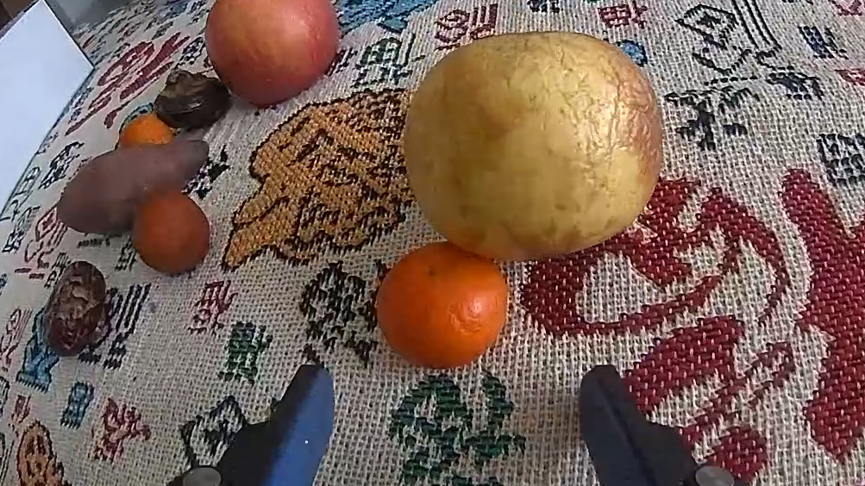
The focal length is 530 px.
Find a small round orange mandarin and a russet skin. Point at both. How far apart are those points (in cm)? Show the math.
Small round orange mandarin: at (441, 305), depth ≈ 12.6 cm
Russet skin: at (530, 144), depth ≈ 10.6 cm
Gap in the image plane ≈ 4.0 cm
Depth gap = 12.6 − 10.6 = 2.0 cm
Distance = √(gap in the image plane² + depth gap²) = √(4.0² + 2.0²) = 4.5 cm
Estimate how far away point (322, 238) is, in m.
0.183
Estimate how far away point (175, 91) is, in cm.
23.9
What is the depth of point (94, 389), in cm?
17.2
